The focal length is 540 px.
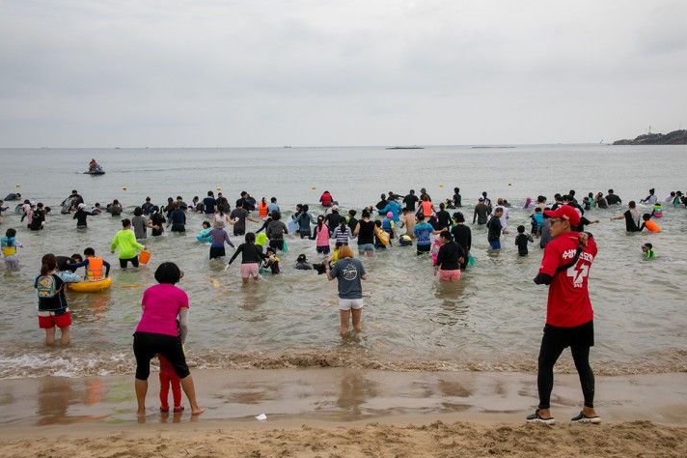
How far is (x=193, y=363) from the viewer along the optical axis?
8.24 meters

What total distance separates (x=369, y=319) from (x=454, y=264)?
2992 mm

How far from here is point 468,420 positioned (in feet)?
18.8

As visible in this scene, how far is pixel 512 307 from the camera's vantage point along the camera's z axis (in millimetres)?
11079

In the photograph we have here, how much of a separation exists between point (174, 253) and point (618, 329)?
1377 centimetres

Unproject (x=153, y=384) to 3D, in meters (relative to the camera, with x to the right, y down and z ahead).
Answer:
(-2.52, 2.06, 7.27)

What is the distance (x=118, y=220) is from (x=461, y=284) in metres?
20.3

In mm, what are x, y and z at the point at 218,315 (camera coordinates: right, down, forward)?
(-2499, 1728, 10914)

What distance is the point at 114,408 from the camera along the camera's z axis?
6.45 meters

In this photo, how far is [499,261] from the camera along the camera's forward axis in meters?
15.8

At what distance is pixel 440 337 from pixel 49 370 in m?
6.10

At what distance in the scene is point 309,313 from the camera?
35.9 feet

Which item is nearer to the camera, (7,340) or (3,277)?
(7,340)

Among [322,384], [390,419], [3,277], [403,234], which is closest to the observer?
[390,419]

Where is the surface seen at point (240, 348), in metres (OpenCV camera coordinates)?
(-1.69, 1.96, 8.97)

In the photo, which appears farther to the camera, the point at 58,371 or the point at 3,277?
the point at 3,277

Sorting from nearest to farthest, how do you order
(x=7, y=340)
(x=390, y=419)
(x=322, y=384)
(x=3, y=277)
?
(x=390, y=419) → (x=322, y=384) → (x=7, y=340) → (x=3, y=277)

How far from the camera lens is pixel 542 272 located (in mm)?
5151

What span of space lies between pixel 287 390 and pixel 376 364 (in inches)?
60.9

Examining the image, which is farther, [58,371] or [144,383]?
[58,371]

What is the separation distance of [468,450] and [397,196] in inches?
790

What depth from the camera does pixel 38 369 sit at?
8.06 m

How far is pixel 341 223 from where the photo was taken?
50.3 ft
